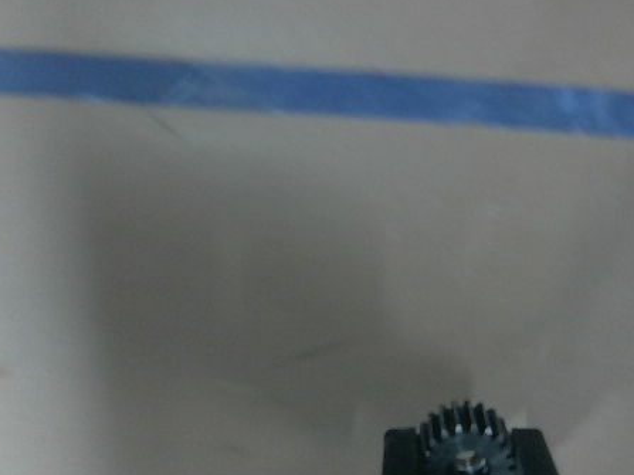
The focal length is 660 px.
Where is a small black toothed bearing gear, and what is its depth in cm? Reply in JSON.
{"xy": [467, 447], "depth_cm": 14.2}
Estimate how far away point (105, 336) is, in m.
0.164
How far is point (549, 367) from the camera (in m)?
0.164
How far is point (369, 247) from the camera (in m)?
0.156
